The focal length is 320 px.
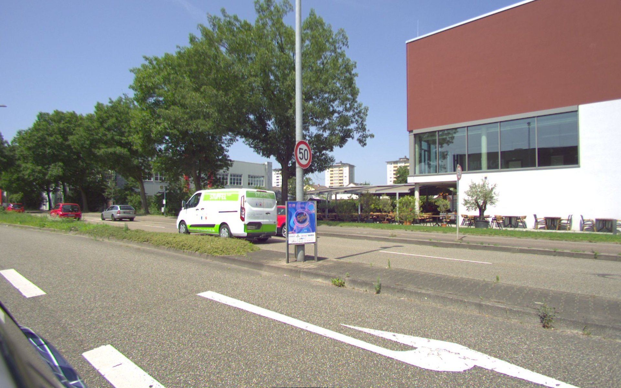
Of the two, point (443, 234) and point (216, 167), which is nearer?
point (443, 234)

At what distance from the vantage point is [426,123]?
24.8 metres

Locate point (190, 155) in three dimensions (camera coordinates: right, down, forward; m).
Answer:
(-11.10, -3.51, 31.04)

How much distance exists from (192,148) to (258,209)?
76.6ft

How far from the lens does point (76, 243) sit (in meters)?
11.8

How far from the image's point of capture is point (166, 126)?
2540 cm

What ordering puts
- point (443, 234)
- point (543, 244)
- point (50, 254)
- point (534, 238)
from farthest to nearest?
point (443, 234), point (534, 238), point (543, 244), point (50, 254)

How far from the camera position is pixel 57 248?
34.1 ft

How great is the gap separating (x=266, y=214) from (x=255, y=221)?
460 mm

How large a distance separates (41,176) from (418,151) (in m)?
55.1

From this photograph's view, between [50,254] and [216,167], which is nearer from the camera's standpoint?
[50,254]

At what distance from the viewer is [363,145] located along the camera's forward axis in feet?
74.6

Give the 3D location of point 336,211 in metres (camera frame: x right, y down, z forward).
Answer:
(2.99, 1.75, 30.82)

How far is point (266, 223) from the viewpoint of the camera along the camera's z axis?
10.3 m

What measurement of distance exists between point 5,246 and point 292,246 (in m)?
10.1

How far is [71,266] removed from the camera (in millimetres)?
7384

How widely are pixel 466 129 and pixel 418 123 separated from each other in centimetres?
361

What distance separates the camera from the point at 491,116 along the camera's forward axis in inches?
861

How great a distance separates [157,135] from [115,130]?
14591 mm

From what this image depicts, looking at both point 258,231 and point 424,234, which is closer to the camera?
point 258,231

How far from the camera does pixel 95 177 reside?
5281 cm

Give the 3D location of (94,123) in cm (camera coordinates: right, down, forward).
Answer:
(-2391, -767, 3647)

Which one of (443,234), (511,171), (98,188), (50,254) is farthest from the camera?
(98,188)
